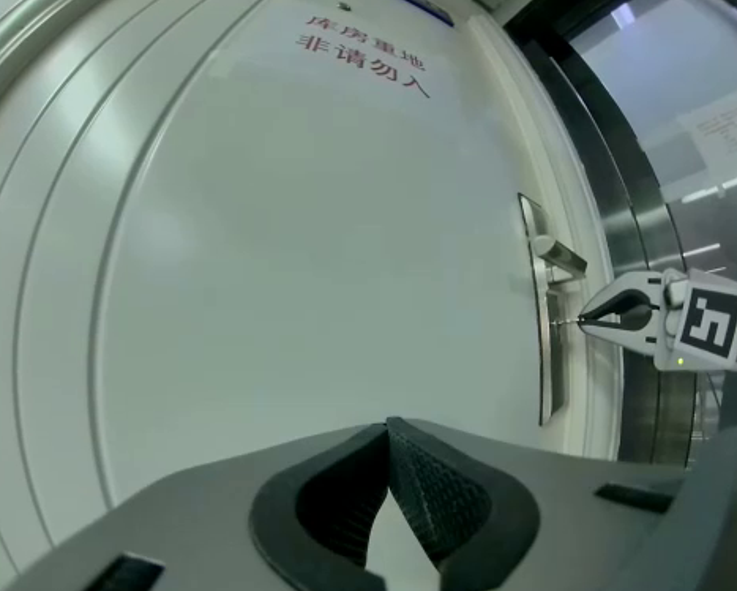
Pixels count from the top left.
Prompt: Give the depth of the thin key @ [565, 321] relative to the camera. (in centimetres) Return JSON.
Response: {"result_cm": 27.6}

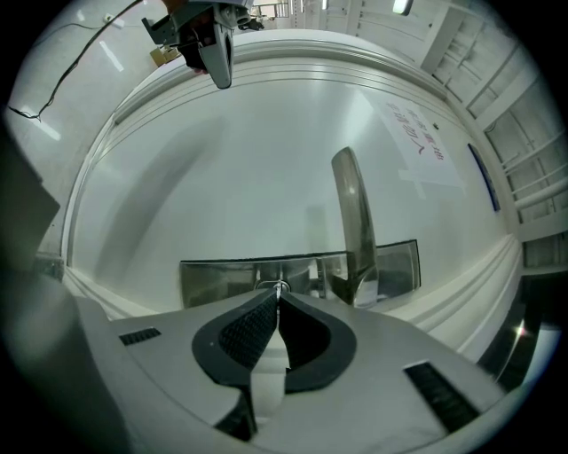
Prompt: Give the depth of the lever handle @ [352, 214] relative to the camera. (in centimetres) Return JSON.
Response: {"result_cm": 9.7}

